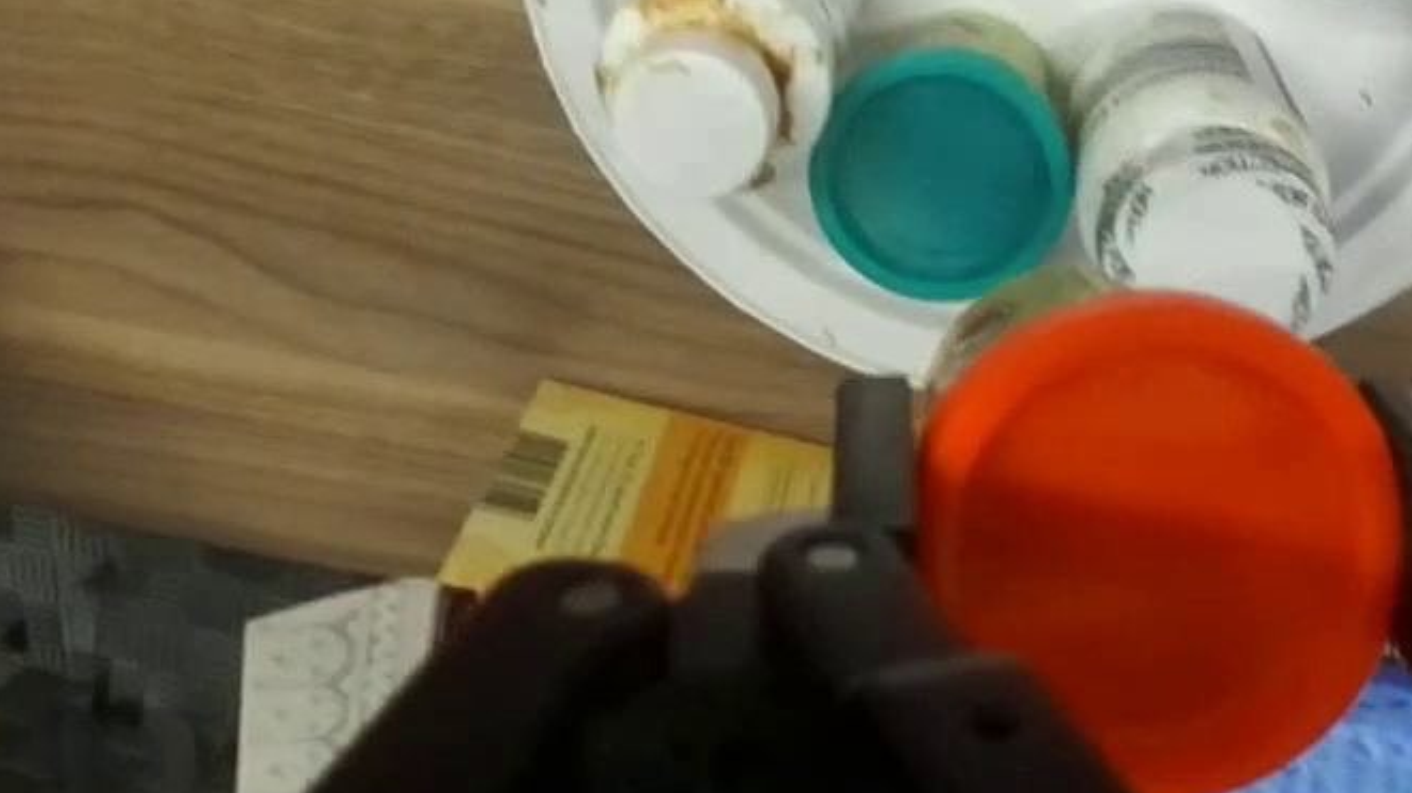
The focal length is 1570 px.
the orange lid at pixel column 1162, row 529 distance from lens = 153 millimeters
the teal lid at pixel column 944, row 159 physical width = 51 millimeters
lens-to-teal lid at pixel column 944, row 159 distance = 306 millimeters
